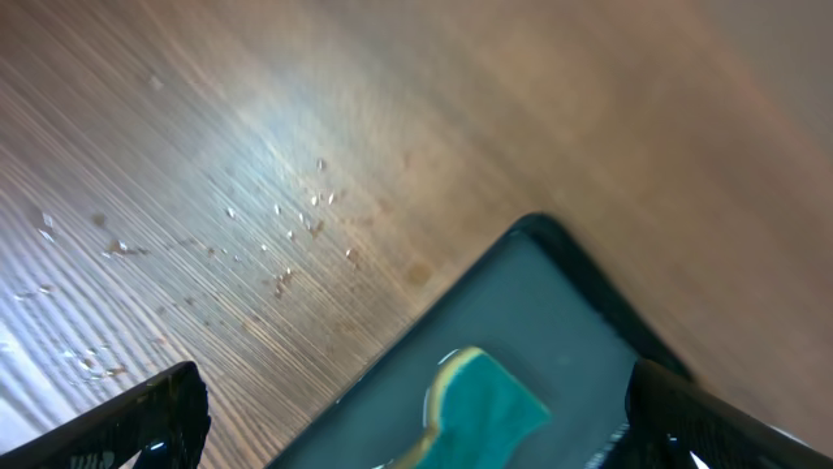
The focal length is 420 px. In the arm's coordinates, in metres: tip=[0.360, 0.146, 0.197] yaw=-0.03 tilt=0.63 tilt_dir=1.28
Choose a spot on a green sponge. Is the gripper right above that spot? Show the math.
Green sponge: pixel (484, 412)
Spot straight below the gripper: (360, 327)
Error right in the picture ≈ 0.080 m
Error up in the picture ≈ -0.052 m
Picture right, in the arm's axes = (cos(yaw), sin(yaw)) = (cos(-0.03), sin(-0.03)) = (1.000, -0.030)
Picture up, in the arm's axes = (-sin(yaw), cos(yaw)) = (0.030, 1.000)
Move = error right × picture right + error up × picture up = 0.080 × (1.000, -0.030) + (-0.052) × (0.030, 1.000) = (0.078, -0.054) m
Goal = tip + move = (0.360, 0.146) + (0.078, -0.054) = (0.438, 0.092) m
Distance to move = √(0.078² + (-0.054)²) = 0.095 m
Lined up (within 0.02 m)? 0.095 ≥ 0.02, so no
